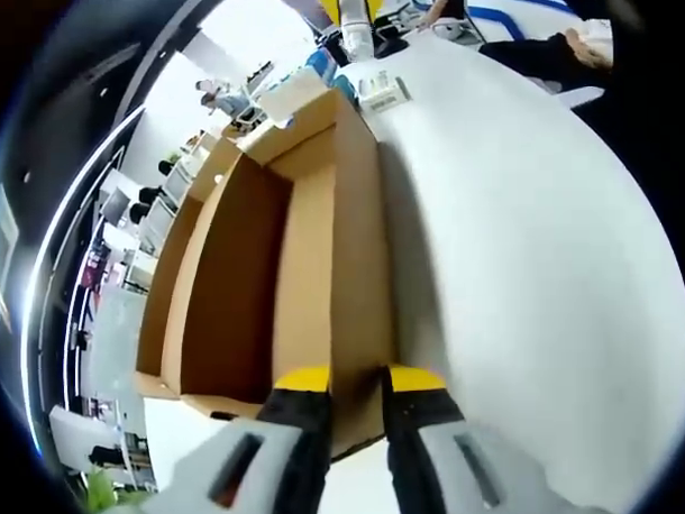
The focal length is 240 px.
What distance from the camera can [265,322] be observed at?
0.239 meters

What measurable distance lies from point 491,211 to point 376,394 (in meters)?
0.155

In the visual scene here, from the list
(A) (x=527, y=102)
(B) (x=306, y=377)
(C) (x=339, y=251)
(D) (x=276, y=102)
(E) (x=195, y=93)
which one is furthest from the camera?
(E) (x=195, y=93)

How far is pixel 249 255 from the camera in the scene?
0.828 feet

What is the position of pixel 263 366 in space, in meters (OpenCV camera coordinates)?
(-0.083, 0.112, 0.217)

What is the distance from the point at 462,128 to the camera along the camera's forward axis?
0.674 feet

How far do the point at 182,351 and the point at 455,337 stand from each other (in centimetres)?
22.6

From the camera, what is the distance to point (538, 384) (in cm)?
9.2

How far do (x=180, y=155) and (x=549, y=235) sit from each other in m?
4.631

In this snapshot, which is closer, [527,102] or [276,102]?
[527,102]

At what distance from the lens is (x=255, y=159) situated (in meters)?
0.293

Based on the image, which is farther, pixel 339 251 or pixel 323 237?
pixel 323 237

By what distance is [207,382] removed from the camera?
17.2 cm

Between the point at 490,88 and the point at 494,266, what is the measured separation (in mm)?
253

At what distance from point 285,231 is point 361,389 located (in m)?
0.221

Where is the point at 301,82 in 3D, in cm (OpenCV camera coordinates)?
(-5.8, -23.3, 25.0)

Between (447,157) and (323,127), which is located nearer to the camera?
(447,157)

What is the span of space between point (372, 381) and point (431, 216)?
139 mm

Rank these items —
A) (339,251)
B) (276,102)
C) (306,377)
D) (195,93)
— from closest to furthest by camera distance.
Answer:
(306,377), (339,251), (276,102), (195,93)

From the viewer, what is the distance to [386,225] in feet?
0.674

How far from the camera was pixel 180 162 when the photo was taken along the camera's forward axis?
2297mm

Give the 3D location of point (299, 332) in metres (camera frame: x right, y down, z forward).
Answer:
(-0.040, 0.069, 0.208)

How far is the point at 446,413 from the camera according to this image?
6.4 cm
